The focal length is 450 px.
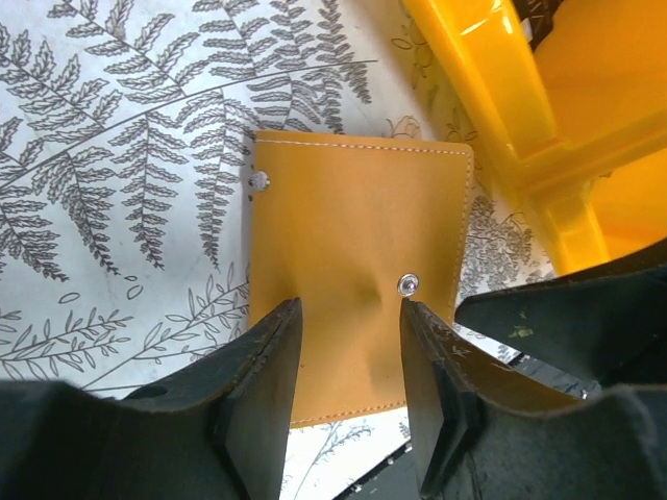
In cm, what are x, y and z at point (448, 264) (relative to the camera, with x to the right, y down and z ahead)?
(4.6, 0.6, 17.6)

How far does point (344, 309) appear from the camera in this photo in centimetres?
16.3

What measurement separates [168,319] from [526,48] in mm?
153

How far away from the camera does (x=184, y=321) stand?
0.488ft

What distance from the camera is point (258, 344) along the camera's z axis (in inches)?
3.96

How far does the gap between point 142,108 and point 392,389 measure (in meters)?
0.134

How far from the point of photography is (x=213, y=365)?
0.089m

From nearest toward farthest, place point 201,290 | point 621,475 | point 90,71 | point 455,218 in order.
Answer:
point 621,475 < point 90,71 < point 201,290 < point 455,218

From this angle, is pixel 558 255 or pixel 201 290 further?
pixel 558 255

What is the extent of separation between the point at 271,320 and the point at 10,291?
68 mm

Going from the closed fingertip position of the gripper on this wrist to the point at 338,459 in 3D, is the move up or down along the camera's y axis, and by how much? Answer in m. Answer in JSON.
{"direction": "down", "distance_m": 0.077}

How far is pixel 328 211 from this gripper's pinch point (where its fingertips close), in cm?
3.4

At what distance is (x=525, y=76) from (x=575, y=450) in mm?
156

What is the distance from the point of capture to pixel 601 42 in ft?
0.656

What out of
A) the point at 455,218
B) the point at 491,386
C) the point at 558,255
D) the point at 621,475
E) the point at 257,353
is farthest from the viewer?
the point at 558,255

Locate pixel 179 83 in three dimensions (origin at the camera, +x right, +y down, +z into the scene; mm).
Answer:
(-45, -49, 134)

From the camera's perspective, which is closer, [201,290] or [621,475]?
[621,475]

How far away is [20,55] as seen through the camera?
11.2 cm

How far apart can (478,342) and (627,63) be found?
0.520 ft

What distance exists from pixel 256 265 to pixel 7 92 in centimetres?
7.9

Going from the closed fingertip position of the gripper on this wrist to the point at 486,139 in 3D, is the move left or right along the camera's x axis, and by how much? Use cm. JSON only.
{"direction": "right", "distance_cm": 5.6}

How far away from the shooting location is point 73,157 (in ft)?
0.400

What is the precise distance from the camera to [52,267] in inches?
4.87

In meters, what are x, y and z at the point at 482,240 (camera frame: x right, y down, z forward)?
(0.081, -0.005, 0.240)

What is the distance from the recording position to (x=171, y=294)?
0.474 ft

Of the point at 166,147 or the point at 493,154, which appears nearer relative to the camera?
the point at 166,147

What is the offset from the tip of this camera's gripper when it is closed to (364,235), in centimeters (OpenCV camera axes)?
(0.5, -2.5, 0.9)
